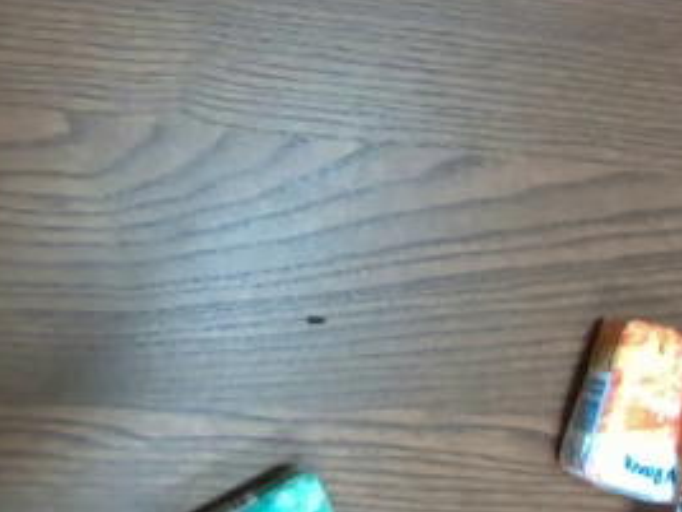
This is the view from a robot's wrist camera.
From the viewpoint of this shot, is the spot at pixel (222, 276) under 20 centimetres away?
no
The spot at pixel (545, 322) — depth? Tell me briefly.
Around 40.7 centimetres.
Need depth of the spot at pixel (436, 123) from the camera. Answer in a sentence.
I'd estimate 39.1 centimetres.
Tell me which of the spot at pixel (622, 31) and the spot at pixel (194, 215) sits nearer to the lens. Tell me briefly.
The spot at pixel (194, 215), I think.
